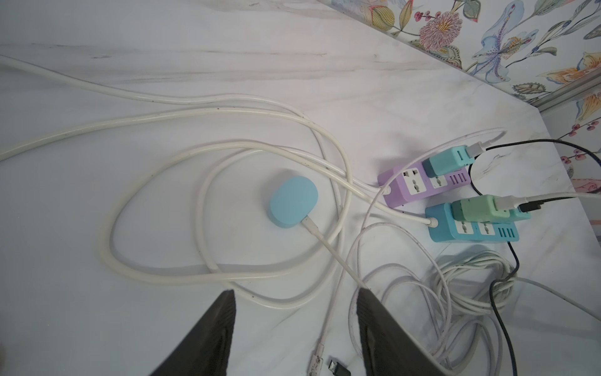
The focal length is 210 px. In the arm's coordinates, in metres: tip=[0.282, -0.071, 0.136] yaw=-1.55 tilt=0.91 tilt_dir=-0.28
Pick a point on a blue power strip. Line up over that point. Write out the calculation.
Blue power strip: at (455, 231)
Spot straight below the gripper: (251, 288)
Error right in the picture ≈ 0.265 m
Error up in the picture ≈ 0.062 m
Picture right, in the arm's axes = (cos(yaw), sin(yaw)) = (cos(-1.55), sin(-1.55)) = (0.021, -1.000)
Picture up, in the arm's axes = (-sin(yaw), cos(yaw)) = (1.000, 0.021)
Move = error right × picture right + error up × picture up = 0.265 × (0.021, -1.000) + 0.062 × (1.000, 0.021) = (0.068, -0.264) m
Goal = tip + move = (0.282, -0.071) + (0.068, -0.264) = (0.350, -0.335) m
Distance to move = √(0.068² + (-0.264)²) = 0.273 m
Lined up already (within 0.02 m)? 0.273 ≥ 0.02, so no
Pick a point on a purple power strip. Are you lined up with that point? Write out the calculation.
Purple power strip: at (458, 179)
Spot straight below the gripper: (251, 288)
Error right in the picture ≈ 0.300 m
Error up in the picture ≈ 0.140 m
Picture right, in the arm's axes = (cos(yaw), sin(yaw)) = (cos(-1.55), sin(-1.55)) = (0.021, -1.000)
Picture up, in the arm's axes = (-sin(yaw), cos(yaw)) = (1.000, 0.021)
Move = error right × picture right + error up × picture up = 0.300 × (0.021, -1.000) + 0.140 × (1.000, 0.021) = (0.146, -0.297) m
Goal = tip + move = (0.282, -0.071) + (0.146, -0.297) = (0.428, -0.368) m
Distance to move = √(0.146² + (-0.297)²) = 0.331 m
Lined up (within 0.02 m)? 0.331 ≥ 0.02, so no
